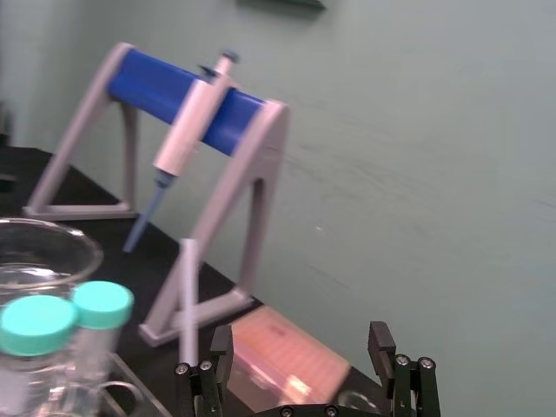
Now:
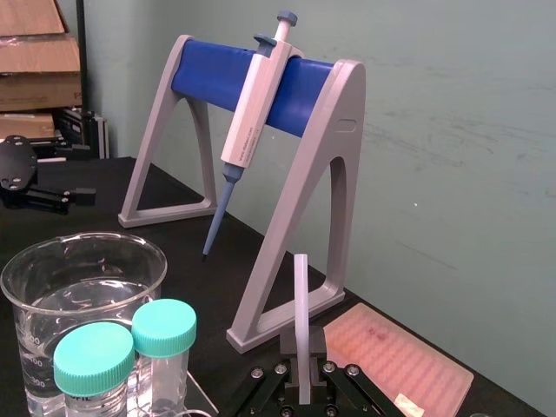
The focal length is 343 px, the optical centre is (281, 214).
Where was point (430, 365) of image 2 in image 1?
[318, 356]
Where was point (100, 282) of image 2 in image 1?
[22, 268]
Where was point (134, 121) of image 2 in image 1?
[41, 110]
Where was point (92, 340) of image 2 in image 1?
[35, 310]
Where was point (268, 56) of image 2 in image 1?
[210, 83]
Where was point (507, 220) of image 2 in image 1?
[389, 247]
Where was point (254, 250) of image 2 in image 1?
[169, 256]
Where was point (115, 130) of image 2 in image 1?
[13, 117]
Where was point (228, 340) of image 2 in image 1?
[140, 335]
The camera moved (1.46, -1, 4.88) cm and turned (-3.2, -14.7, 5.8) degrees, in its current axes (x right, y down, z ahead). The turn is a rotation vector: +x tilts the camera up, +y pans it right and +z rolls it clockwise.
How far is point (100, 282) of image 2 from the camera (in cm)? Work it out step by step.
Match in image 1: (22, 268)
Lens distortion: small
With the camera's turn undone = (22, 268) rotated by (3.2, 14.7, -5.8) degrees = (146, 261)
Parallax in x = 146 - 100 = 46 px
Pixels from centre = 146 - 281 = -135 px
Depth = (focal length * move right - pixels from centre * move ahead) / parallax = (343 * 1.46 - (-135) * 4.88) / 46 = (500.78 - (-658.8)) / 46 = 1159.58 / 46 = 25.2 cm
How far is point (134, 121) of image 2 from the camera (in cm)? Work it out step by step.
Match in image 1: (41, 110)
Lens distortion: small
With the camera's turn undone = (41, 110) rotated by (3.2, 14.7, -5.8) degrees = (143, 122)
Parallax in x = 143 - 134 = 9 px, too small to triangulate
Depth by eye: about 141.3 cm
